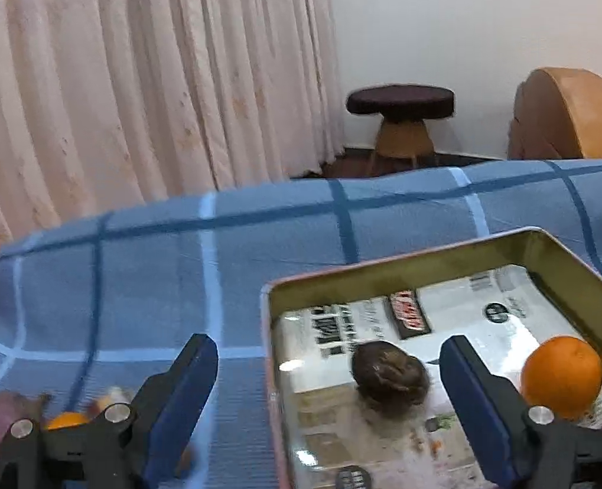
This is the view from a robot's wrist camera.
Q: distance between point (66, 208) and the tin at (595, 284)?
1.18 m.
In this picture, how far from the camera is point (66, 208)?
0.93 m.
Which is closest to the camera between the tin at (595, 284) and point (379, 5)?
The tin at (595, 284).
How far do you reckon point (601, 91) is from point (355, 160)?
1.71 m.
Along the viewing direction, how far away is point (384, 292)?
0.24 m.
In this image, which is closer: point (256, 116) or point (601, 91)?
Point (601, 91).
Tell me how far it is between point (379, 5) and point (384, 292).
2.40 m.
